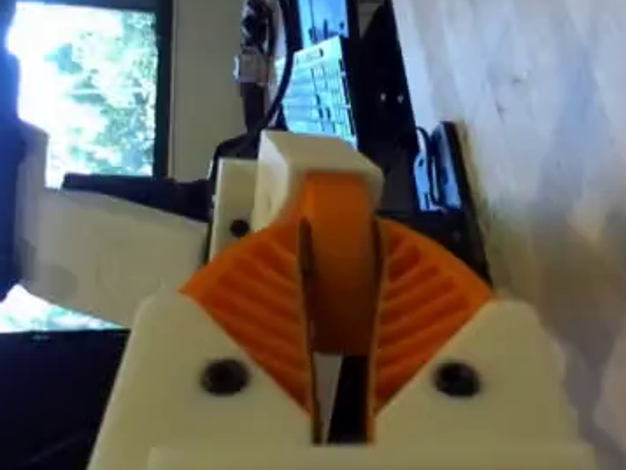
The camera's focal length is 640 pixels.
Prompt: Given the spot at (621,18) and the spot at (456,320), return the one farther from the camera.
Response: spot at (621,18)

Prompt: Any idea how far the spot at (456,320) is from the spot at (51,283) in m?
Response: 0.233

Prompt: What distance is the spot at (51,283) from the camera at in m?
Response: 0.310

